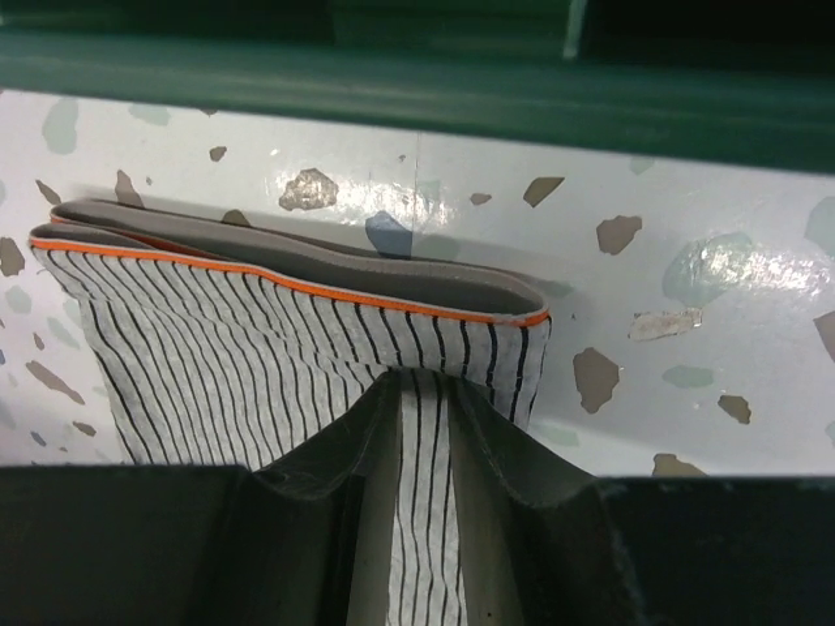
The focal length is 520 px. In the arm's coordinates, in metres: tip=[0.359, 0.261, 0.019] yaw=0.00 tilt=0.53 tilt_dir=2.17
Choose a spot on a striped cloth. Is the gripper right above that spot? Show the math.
Striped cloth: pixel (236, 338)
Spot straight below the gripper: (423, 381)
Offset right in the picture ~ -0.065 m
Offset up in the picture ~ 0.004 m
Picture right, in the arm's axes = (cos(yaw), sin(yaw)) = (cos(0.00), sin(0.00)) = (1.000, 0.000)
Picture up, in the arm's axes = (-sin(yaw), cos(yaw)) = (0.000, 1.000)
Move = offset right * picture right + offset up * picture up = -0.065 * (1.000, 0.000) + 0.004 * (0.000, 1.000) = (-0.065, 0.004) m
Target = tip + move = (0.359, 0.261) + (-0.065, 0.004) = (0.294, 0.265) m
Length of the move = sqrt((-0.065)**2 + 0.004**2) = 0.065 m
Lined up (within 0.02 m)? 0.065 >= 0.02, so no
